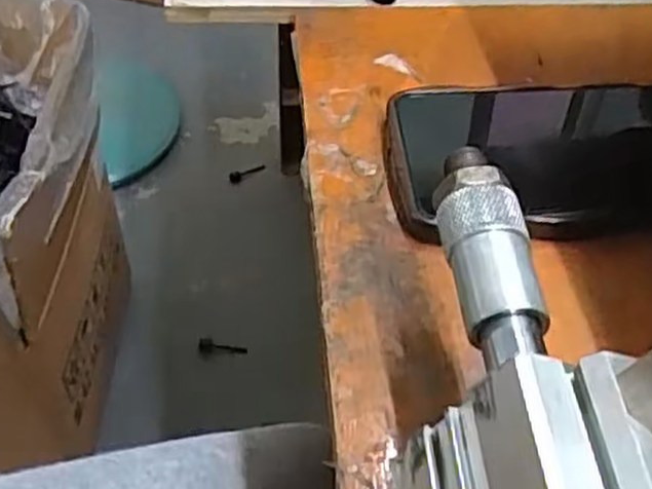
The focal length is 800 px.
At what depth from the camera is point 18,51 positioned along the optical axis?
85.9 cm

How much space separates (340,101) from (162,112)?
1036 millimetres

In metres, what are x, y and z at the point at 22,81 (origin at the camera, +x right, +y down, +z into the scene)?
(-0.323, -0.175, 0.864)

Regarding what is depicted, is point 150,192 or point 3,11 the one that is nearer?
point 3,11

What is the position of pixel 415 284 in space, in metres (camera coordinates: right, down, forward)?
(0.033, 0.014, 0.290)

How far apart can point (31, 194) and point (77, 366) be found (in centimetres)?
29.0

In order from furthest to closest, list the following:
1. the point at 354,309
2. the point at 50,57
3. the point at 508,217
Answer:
the point at 50,57 → the point at 354,309 → the point at 508,217

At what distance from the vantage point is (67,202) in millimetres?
675

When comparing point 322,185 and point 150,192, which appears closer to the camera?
point 322,185

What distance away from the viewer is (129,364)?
42.13 inches

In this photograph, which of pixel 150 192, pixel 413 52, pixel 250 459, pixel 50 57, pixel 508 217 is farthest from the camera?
pixel 150 192

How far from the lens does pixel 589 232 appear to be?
30.0 cm

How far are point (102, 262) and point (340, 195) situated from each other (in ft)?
2.253

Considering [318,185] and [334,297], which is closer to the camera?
[334,297]

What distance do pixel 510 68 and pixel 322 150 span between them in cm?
10.6

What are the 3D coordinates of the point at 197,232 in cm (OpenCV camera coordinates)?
(-19.2, -2.0, 122.8)

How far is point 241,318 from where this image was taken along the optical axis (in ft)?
3.657

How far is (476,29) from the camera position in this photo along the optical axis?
378 mm

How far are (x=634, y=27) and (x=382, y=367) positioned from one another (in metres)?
0.236

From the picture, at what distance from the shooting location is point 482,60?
0.366m

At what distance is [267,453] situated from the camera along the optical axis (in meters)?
0.452

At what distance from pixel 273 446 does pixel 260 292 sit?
68.0cm

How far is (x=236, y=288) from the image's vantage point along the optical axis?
115.3 cm
